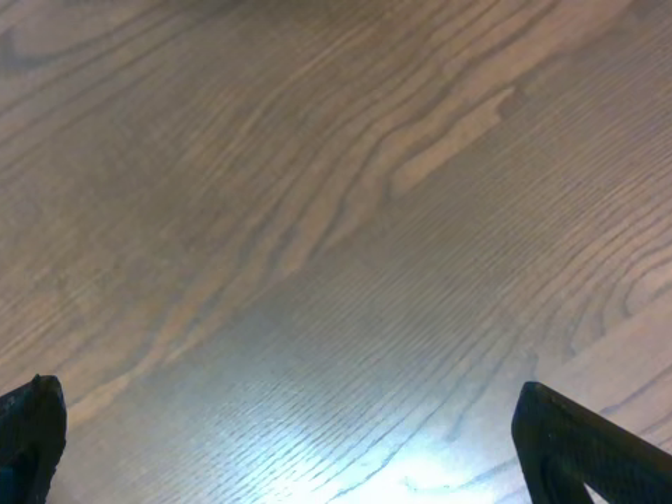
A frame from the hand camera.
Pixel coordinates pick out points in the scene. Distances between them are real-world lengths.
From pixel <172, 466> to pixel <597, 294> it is 14 inches.
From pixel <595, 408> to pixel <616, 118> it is 9 inches.
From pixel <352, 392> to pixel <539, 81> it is 11 inches.
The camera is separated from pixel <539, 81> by 14 inches.
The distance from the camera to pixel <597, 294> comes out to 15 inches.
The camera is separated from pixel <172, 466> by 14 inches.
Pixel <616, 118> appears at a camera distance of 15 inches.
